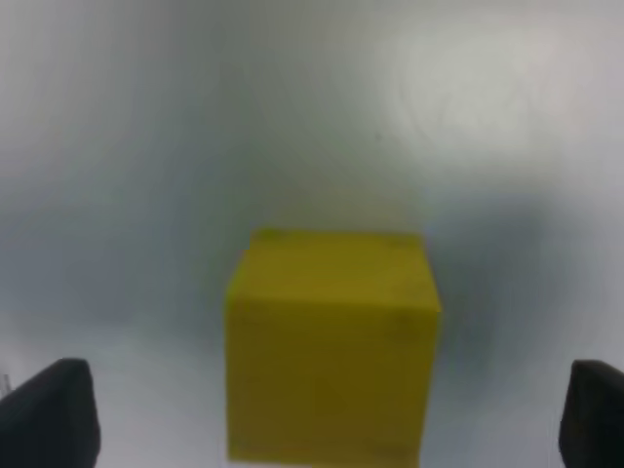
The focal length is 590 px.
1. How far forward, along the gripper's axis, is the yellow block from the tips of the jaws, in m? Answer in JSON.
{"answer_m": 0.009}
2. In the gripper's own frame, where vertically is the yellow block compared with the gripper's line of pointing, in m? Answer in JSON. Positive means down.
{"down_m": -0.012}
